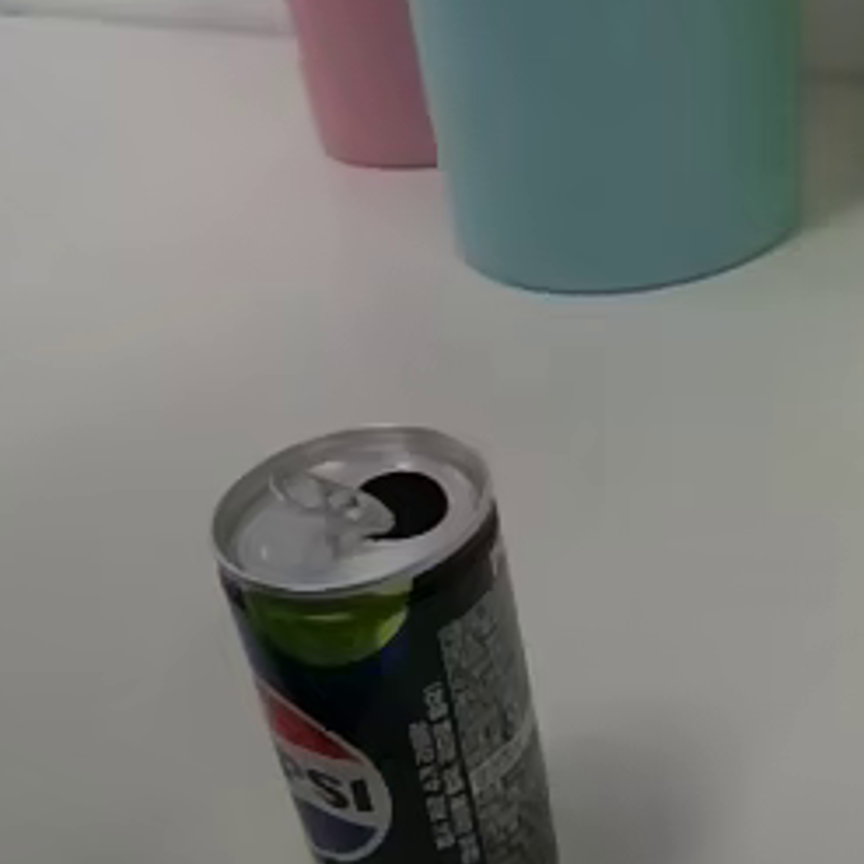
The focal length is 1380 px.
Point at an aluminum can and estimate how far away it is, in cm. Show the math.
Pixel: (386, 697)
Endpoints: (266, 724), (526, 672)
Size in pixels = √((526 - 266)² + (724 - 672)²) = 265 px
Real size ≈ 5.0 cm
Distance = focal length × real size / size in pixels = 1380 × 5.0 / 265 = 26.0 cm
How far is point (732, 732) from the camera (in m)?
0.33
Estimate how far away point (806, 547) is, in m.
0.39
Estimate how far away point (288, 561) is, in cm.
24.0
